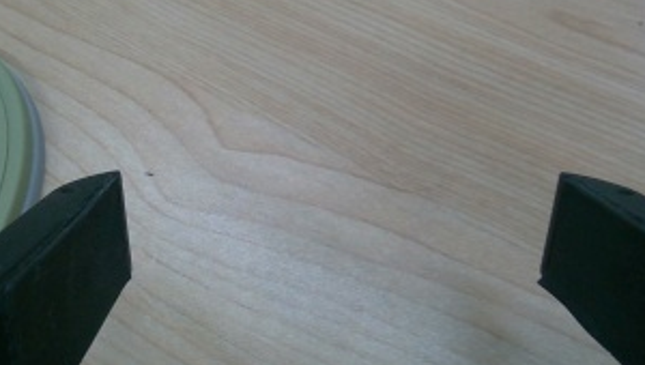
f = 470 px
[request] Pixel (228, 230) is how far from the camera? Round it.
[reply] Approx. 0.14 metres.
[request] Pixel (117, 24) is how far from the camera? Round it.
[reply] Approx. 0.18 metres.
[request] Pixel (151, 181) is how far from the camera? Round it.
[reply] Approx. 0.14 metres.
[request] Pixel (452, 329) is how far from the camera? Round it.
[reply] Approx. 0.12 metres.
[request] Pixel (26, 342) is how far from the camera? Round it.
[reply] Approx. 0.06 metres.
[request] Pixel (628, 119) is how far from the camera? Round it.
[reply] Approx. 0.15 metres.
